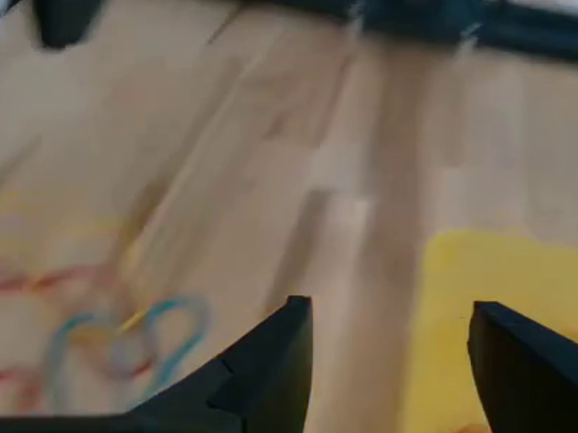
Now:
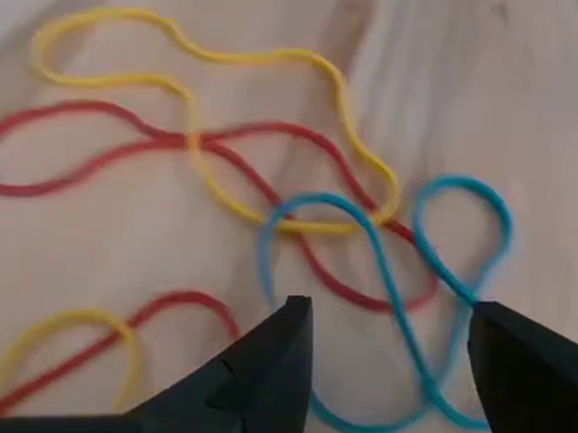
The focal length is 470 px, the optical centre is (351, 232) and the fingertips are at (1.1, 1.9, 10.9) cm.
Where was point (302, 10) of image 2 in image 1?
[121, 193]
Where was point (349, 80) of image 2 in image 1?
[140, 237]
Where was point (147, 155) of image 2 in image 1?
[3, 295]
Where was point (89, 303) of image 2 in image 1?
out of view
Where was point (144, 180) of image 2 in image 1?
out of view
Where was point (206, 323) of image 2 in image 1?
[16, 391]
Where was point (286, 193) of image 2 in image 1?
[78, 315]
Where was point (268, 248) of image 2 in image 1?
[61, 347]
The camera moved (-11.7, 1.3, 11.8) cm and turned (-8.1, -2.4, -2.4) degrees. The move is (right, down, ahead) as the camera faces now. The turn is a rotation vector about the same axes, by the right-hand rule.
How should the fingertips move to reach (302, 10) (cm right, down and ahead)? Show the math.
In image 1: (121, 193)
Lens distortion: small
Corrected for the turn = (121, 193) rotated by (8.1, 2.4, 2.4) degrees = (143, 117)
Disparity in x = 143 - 302 = -159 px
Pixels from centre = 143 - 351 = -208 px
Depth = (focal length · move right - pixels from centre · move ahead) / disparity = (470 · (-11.7) - (-208) · 11.8) / (-159) = (-5499 - (-2454.4)) / (-159) = -3044.6 / (-159) = 19.1 cm
Right of the camera = (x - centre x) · depth / focal length = (302 - 351) · 19.1 / 470 = -2.0 cm
Down from the camera = (y - centre y) · depth / focal length = (10 - 232) · 19.1 / 470 = -9.0 cm
Offset = (right, down, depth) - fingertips = (-2.0, -9.0, 19.1) - (1.1, 1.9, 10.9) = (-3.1, -10.9, 8.2) cm
Between the fingers? no
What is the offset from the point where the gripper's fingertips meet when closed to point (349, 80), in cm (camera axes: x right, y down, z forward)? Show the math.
In image 1: (140, 237)
Lens distortion: small
Corrected for the turn = (140, 237) rotated by (8.1, 2.4, 2.4) degrees = (163, 162)
Disparity in x = 163 - 349 = -186 px
Pixels from centre = 163 - 351 = -188 px
Depth = (focal length · move right - pixels from centre · move ahead) / disparity = (470 · (-11.7) - (-188) · 11.8) / (-186) = (-5499 - (-2218.4)) / (-186) = -3280.6 / (-186) = 17.6 cm
Right of the camera = (x - centre x) · depth / focal length = (349 - 351) · 17.6 / 470 = -0.1 cm
Down from the camera = (y - centre y) · depth / focal length = (80 - 232) · 17.6 / 470 = -5.7 cm
Offset = (right, down, depth) - fingertips = (-0.1, -5.7, 17.6) - (1.1, 1.9, 10.9) = (-1.2, -7.6, 6.7) cm
Between the fingers? no
